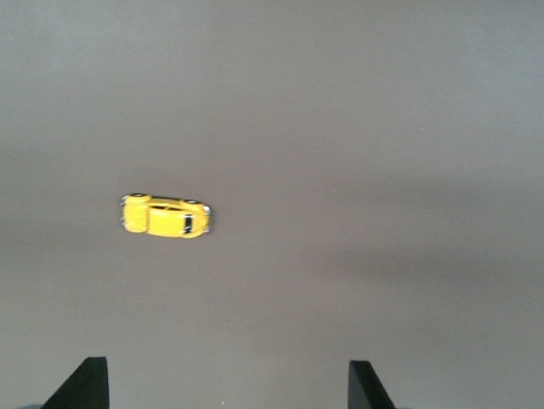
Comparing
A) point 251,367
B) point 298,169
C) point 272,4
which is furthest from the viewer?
point 251,367

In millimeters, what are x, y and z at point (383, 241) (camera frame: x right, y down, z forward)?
(146, 48, 538)

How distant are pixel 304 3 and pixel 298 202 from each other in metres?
0.23

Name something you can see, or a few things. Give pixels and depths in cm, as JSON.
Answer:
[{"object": "yellow beetle car", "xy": [167, 217], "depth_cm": 49.5}]

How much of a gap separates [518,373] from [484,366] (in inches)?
2.08

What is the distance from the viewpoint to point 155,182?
51.6cm

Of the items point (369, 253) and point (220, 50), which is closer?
point (220, 50)

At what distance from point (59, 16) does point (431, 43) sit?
42.4 cm

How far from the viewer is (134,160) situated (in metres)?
0.51

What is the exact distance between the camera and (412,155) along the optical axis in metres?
0.51

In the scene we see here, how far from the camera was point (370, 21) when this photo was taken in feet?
1.54

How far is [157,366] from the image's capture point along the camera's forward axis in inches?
23.18

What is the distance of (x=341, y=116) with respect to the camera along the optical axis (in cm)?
49.6

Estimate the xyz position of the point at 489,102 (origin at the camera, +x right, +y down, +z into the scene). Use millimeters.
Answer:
(256, -120, 493)

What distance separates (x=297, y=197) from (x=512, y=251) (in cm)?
29.4

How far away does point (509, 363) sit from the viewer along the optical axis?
0.59 metres

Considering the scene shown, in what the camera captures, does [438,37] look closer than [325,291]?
Yes

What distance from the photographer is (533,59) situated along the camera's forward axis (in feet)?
1.58
